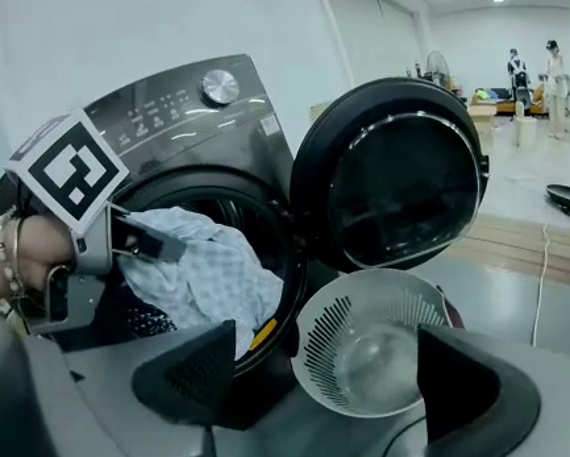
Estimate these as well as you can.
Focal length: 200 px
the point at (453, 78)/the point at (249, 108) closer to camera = the point at (249, 108)
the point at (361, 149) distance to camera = 30.5 cm
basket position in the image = (366, 340)
